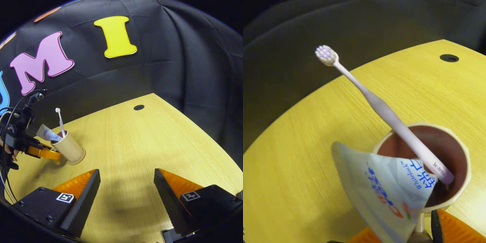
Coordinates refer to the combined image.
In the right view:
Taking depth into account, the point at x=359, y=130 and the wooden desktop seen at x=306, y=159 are 12 cm apart.
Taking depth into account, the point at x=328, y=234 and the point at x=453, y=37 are 69 cm apart.
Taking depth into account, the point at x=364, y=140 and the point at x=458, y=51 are 42 cm apart.
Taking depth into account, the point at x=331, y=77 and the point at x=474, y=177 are 42 cm apart.
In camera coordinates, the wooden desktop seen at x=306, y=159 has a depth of 27 cm.
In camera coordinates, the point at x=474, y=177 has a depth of 17 cm.
